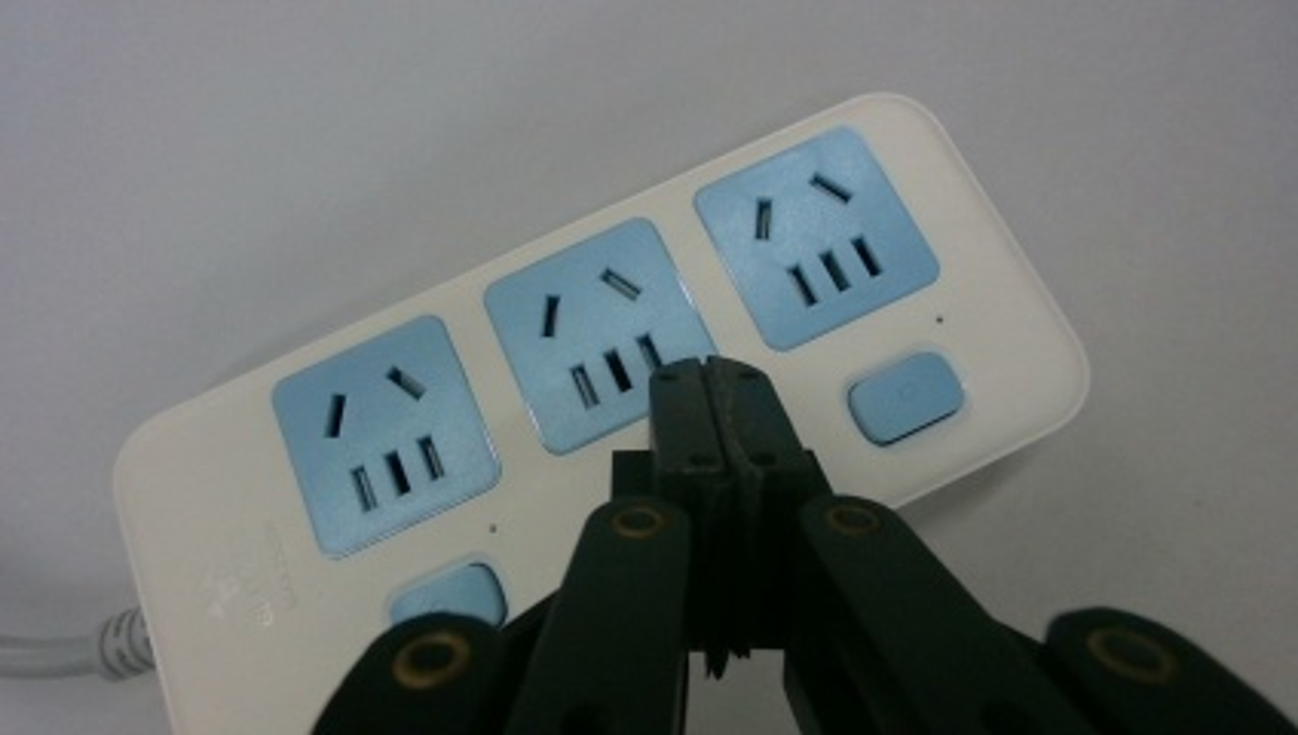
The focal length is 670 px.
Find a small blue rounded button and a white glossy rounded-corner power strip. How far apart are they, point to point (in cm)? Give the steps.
Small blue rounded button: at (907, 396), depth: about 11.4 cm
White glossy rounded-corner power strip: at (197, 491), depth: about 11.8 cm
Offset in the image plane: about 12.7 cm
Depth offset = 11.8 - 11.4 = 0.4 cm
Total distance = sqrt(offset in the image plane^2 + depth offset^2) = sqrt(12.7^2 + 0.4^2) = 12.7 cm
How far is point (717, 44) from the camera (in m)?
0.169
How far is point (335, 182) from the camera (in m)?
0.165
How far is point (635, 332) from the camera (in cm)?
12.0
